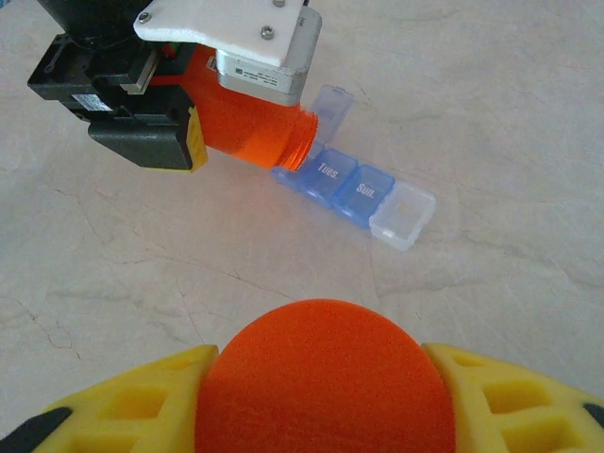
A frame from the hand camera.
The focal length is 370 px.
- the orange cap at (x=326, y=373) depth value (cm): 7.2
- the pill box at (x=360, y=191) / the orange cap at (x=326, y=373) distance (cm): 18.4
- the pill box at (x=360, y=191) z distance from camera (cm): 24.5
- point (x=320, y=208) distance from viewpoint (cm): 26.9
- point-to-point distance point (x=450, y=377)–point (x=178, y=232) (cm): 23.7
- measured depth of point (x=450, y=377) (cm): 7.1
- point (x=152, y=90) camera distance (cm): 18.1
